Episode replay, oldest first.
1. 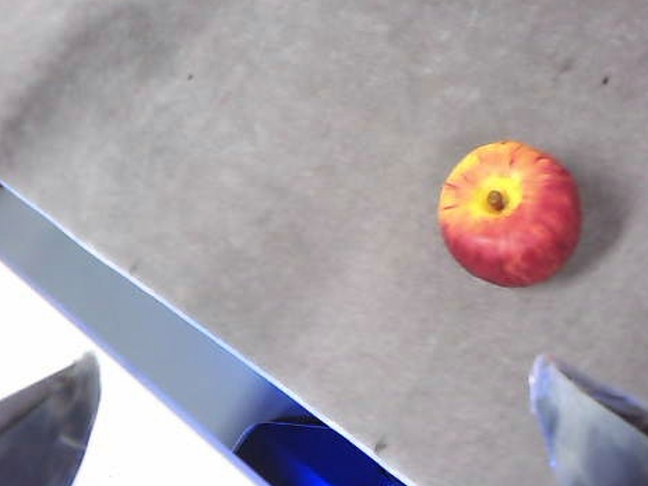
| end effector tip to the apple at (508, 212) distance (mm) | 198 |
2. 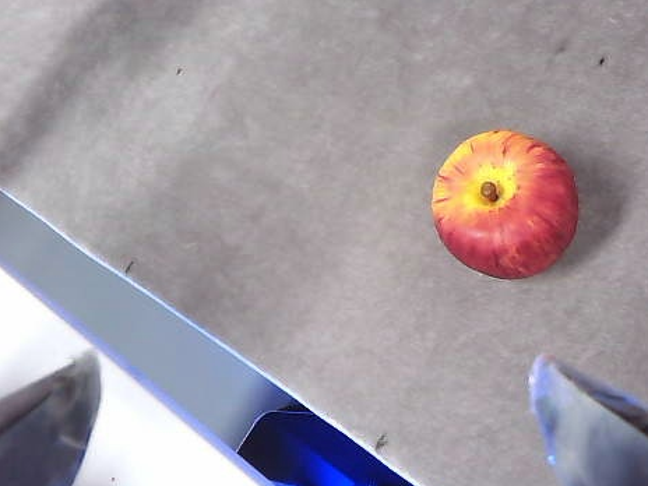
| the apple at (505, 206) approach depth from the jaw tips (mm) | 166 |
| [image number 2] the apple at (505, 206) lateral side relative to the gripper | right |
